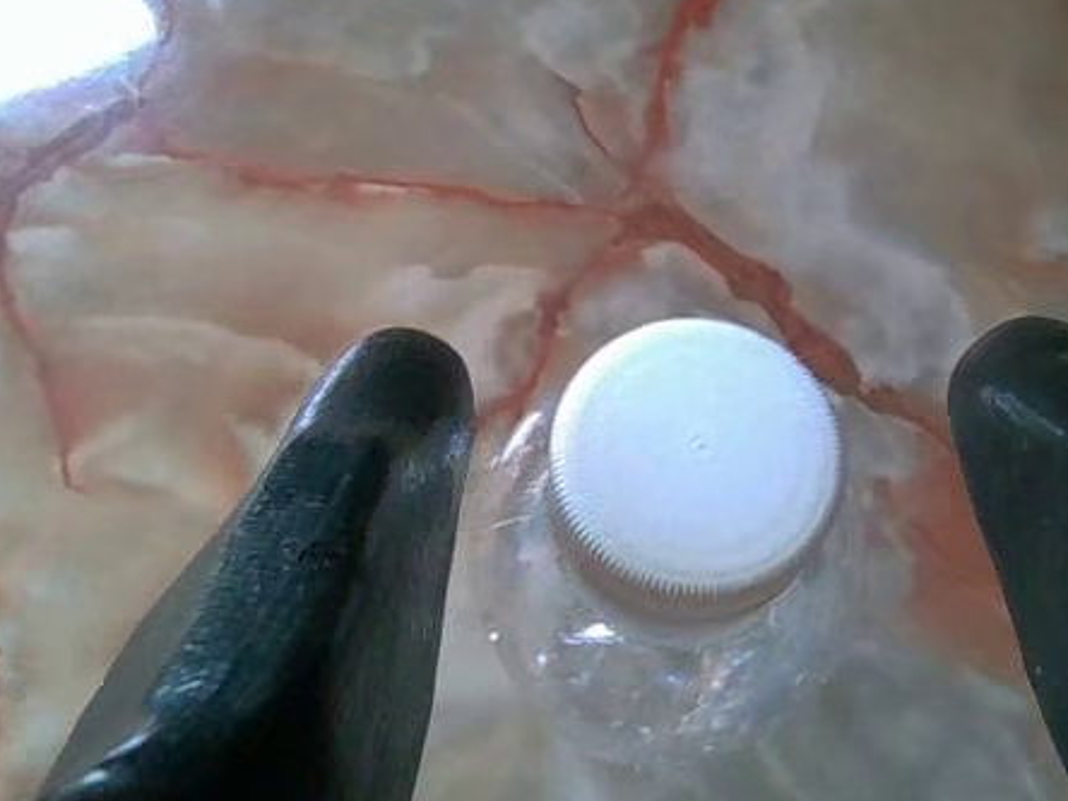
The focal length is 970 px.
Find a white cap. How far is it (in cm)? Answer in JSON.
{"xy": [696, 458], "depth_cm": 9.4}
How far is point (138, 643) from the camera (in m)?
0.061
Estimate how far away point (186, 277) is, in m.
0.252
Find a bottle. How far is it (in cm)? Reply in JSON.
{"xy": [667, 604], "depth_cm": 9.2}
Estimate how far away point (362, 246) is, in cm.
25.8
